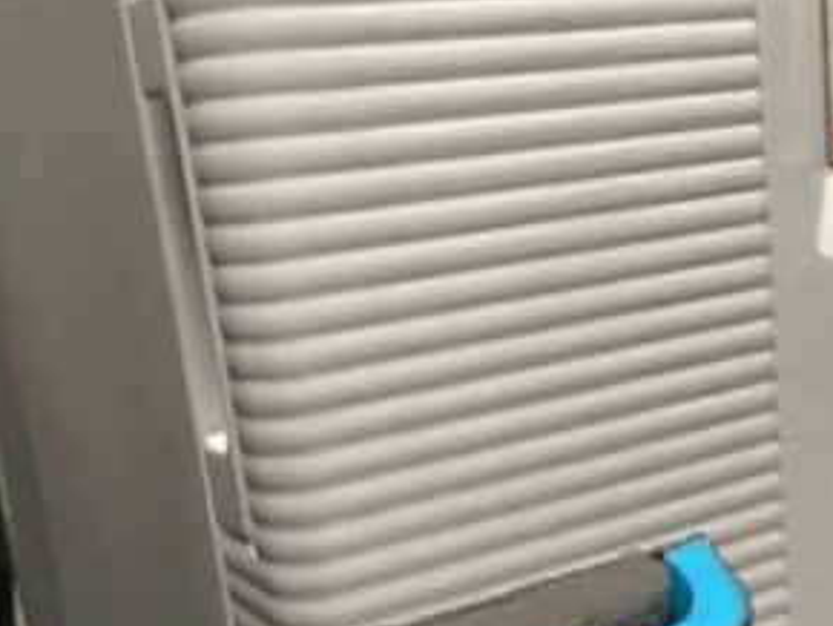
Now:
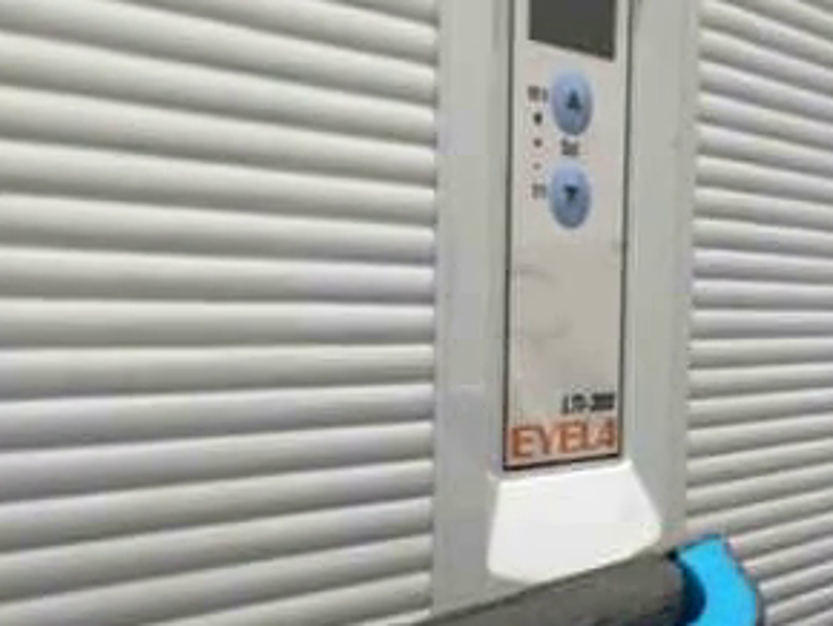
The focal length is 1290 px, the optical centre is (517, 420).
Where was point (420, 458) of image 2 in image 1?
[752, 156]
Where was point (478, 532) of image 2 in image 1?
[809, 224]
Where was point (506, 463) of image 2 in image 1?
[832, 160]
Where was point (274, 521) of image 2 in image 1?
[630, 213]
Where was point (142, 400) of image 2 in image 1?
[517, 117]
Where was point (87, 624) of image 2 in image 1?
[494, 296]
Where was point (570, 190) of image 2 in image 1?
out of view
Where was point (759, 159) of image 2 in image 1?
out of view
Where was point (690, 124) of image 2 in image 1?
out of view
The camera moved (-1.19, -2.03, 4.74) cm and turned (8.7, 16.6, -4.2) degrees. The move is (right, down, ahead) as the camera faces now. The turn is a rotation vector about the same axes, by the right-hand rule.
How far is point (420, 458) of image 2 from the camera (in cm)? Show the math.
Same point in image 1: (752, 156)
Lens distortion: small
Without the rotation = (752, 156) rotated by (-8.7, -16.6, 4.2) degrees = (385, 362)
Parallax in y = 362 - 458 = -96 px
Pixels from centre = 362 - 420 = -58 px
Depth = (focal length × move down - pixels from centre × move ahead) / parallax = (1290 × (-2.03) - (-58) × 4.74) / (-96) = (-2618.7 - (-274.92)) / (-96) = -2343.78 / (-96) = 24.4 cm
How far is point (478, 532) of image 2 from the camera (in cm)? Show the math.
Same point in image 1: (809, 224)
Lens distortion: small
Without the rotation = (809, 224) rotated by (-8.7, -16.6, 4.2) degrees = (435, 432)
Parallax in y = 432 - 532 = -100 px
Pixels from centre = 432 - 420 = 12 px
Depth = (focal length × move down - pixels from centre × move ahead) / parallax = (1290 × (-2.03) - 12 × 4.74) / (-100) = (-2618.7 - 56.88) / (-100) = -2675.58 / (-100) = 26.8 cm
